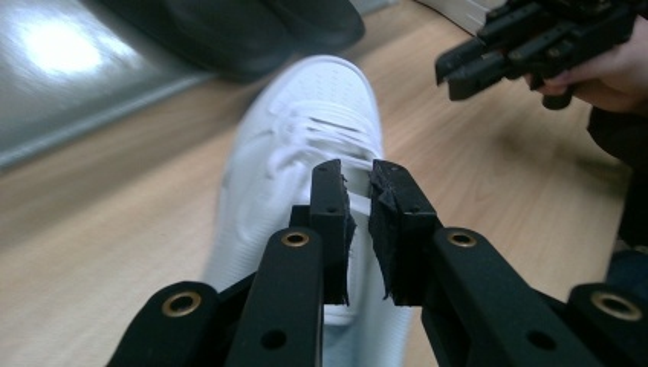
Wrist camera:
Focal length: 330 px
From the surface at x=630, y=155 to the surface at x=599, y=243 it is 95 mm.
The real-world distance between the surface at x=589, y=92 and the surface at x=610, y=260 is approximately 165 mm.
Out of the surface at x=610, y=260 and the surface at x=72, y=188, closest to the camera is the surface at x=72, y=188.
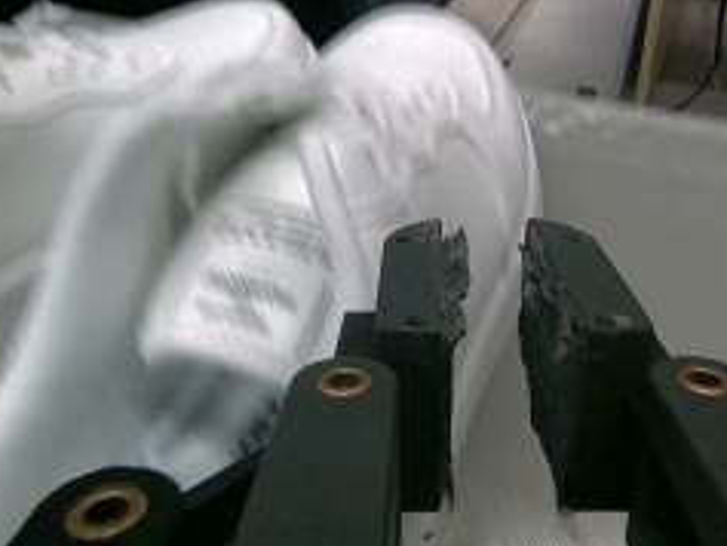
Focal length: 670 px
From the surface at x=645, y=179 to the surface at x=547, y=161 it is 41 mm.
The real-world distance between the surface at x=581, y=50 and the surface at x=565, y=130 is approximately 1594 mm.
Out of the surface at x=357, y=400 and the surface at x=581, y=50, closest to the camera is the surface at x=357, y=400.
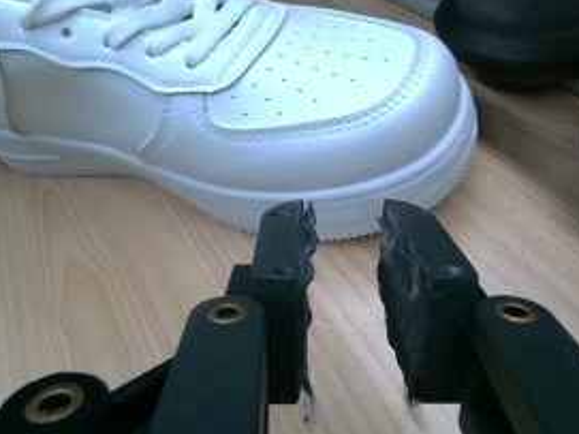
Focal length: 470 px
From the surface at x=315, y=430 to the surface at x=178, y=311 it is 75 mm.
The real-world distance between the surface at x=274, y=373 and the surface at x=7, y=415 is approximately 39 mm.
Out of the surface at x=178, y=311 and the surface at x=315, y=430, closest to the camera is the surface at x=315, y=430.
